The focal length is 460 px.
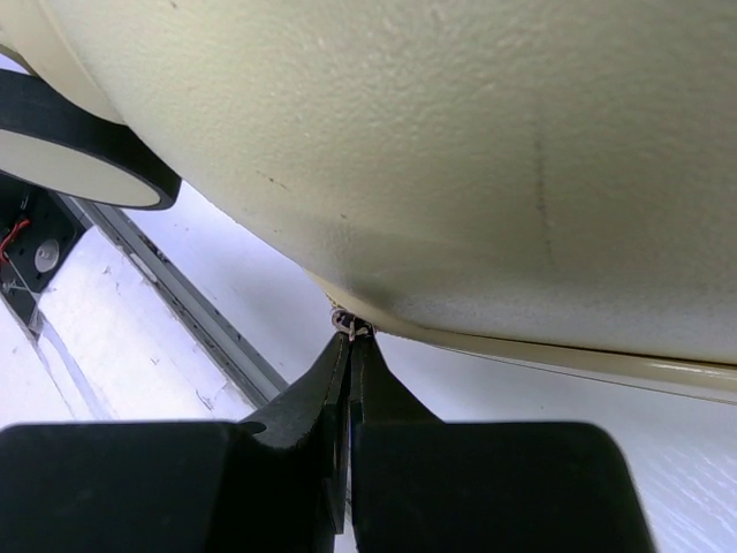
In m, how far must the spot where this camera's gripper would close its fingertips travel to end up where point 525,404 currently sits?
0.115

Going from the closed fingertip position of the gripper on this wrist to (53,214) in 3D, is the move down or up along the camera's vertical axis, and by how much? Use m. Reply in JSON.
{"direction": "up", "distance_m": 0.075}

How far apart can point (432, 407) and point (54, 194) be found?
38.0 centimetres

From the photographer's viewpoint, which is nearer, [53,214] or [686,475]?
[686,475]

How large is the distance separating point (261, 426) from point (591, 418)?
18.8cm

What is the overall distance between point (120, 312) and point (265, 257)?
0.457ft

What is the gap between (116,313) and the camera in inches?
14.13

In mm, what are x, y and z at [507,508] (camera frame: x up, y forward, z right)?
(-16, 31, 9)

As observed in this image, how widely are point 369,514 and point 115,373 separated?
0.368 meters

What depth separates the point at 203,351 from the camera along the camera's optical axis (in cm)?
31.5

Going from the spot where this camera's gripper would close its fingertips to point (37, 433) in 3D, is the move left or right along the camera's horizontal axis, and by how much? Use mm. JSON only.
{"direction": "left", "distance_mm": 20}

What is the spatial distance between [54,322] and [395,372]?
31.3 cm

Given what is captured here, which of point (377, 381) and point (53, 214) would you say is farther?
point (53, 214)

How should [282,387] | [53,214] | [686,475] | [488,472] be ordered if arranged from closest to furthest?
[488,472], [686,475], [282,387], [53,214]

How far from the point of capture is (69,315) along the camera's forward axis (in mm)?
381

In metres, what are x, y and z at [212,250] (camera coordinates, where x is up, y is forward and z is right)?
(0.019, 0.332, -0.111)

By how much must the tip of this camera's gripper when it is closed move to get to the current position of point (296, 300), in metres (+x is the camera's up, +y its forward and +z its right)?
(0.005, 0.142, -0.040)

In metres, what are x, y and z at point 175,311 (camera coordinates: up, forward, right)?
(-0.025, 0.337, -0.140)

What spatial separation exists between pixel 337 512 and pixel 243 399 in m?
0.248

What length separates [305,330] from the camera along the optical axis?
0.285 metres

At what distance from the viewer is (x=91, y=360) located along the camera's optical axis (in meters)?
0.357

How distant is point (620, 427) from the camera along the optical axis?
0.207 metres

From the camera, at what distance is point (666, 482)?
197mm

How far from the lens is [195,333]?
1.057 ft

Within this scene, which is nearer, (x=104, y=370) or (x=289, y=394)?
(x=289, y=394)

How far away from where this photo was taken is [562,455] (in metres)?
0.033

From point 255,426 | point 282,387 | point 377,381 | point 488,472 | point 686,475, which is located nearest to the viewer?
point 488,472
